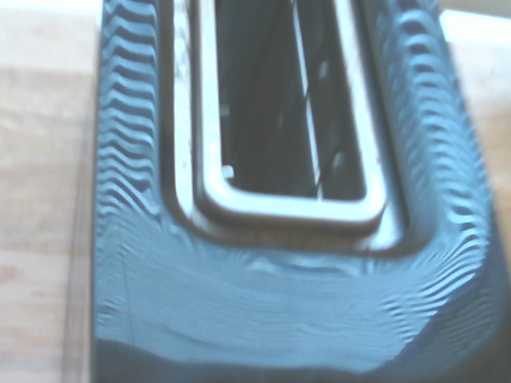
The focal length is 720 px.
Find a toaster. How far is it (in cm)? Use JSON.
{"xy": [294, 281], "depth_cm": 12.9}
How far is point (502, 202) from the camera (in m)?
0.337
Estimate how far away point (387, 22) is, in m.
0.171
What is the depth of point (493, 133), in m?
0.360
